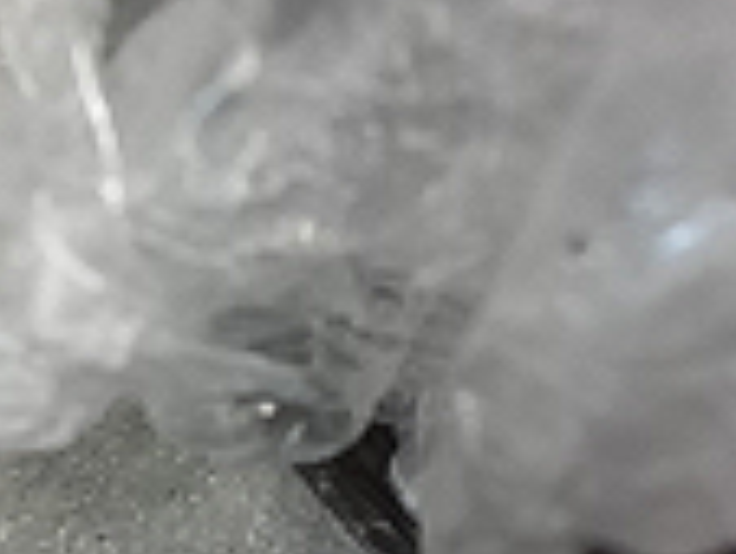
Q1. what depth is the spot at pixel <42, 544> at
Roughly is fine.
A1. 12 inches.

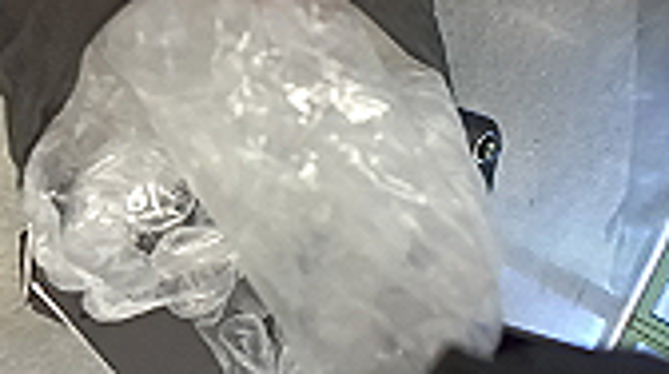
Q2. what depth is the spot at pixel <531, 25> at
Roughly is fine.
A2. 40 inches.

